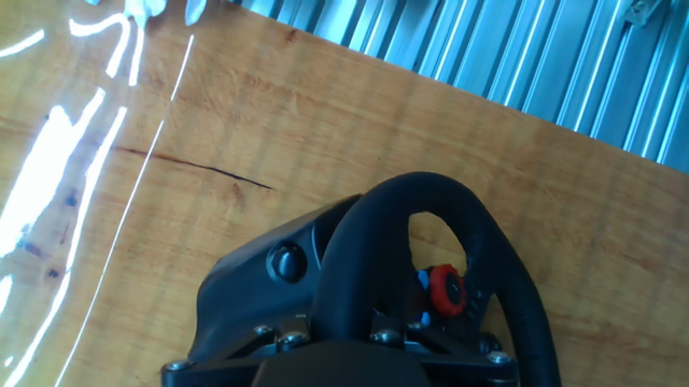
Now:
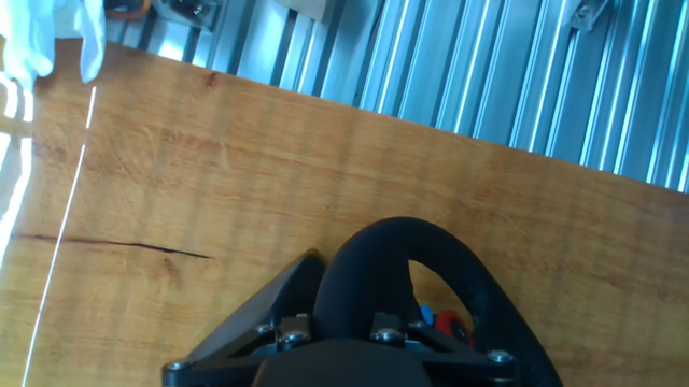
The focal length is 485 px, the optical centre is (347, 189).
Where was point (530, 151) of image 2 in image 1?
[575, 130]
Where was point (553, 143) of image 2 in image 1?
[598, 127]
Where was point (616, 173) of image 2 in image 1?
[658, 162]
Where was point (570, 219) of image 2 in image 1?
[608, 200]
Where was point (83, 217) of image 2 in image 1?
[171, 139]
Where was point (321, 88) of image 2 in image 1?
[385, 53]
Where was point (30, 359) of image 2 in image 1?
[110, 254]
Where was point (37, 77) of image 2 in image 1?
[149, 17]
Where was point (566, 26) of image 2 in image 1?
[621, 18]
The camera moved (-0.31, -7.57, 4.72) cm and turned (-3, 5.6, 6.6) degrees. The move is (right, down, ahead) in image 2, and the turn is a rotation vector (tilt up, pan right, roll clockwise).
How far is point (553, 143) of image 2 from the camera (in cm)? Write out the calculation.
In image 1: (598, 127)
Lens distortion: small
With the camera's turn undone = (598, 127) rotated by (3, -5.6, -6.6) degrees = (533, 79)
Parallax in y = 79 − 143 = -64 px
Pixels from centre = 79 − 189 = -110 px
Depth = (focal length × move down − pixels from centre × move ahead) ÷ parallax = (485 × (-7.57) − (-110) × 4.72) ÷ (-64) = (-3671.45 − (-519.2)) ÷ (-64) = -3152.25 ÷ (-64) = 49.3 cm
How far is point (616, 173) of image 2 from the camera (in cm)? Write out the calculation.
In image 1: (658, 162)
Lens distortion: small
With the camera's turn undone = (658, 162) rotated by (3, -5.6, -6.6) degrees = (590, 107)
Parallax in y = 107 − 173 = -66 px
Pixels from centre = 107 − 189 = -82 px
Depth = (focal length × move down − pixels from centre × move ahead) ÷ parallax = (485 × (-7.57) − (-82) × 4.72) ÷ (-66) = (-3671.45 − (-387.04)) ÷ (-66) = -3284.41 ÷ (-66) = 49.8 cm
